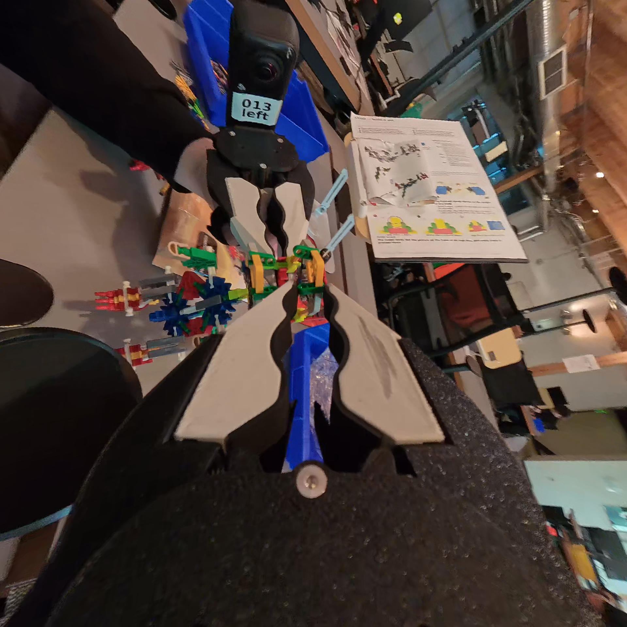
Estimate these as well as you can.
Q1. Is it the point at (115, 384) or the point at (46, 67) that's farther from the camera?
A1. The point at (46, 67).

Q2. camera to the point at (57, 198) distance pls
(Unit: cm)
A2. 27.6 centimeters.

Q3. Estimate how far from the lens the point at (357, 371) is. (Unit: cm)
A3. 8.1 centimeters.

Q4. Who's closer to the camera, the point at (369, 291) or the point at (622, 194)?
A4. The point at (369, 291).

Q5. Please tell me the depth of the point at (204, 62) as seen from the camera. (Unit: cm)
A5. 46.7 centimeters.

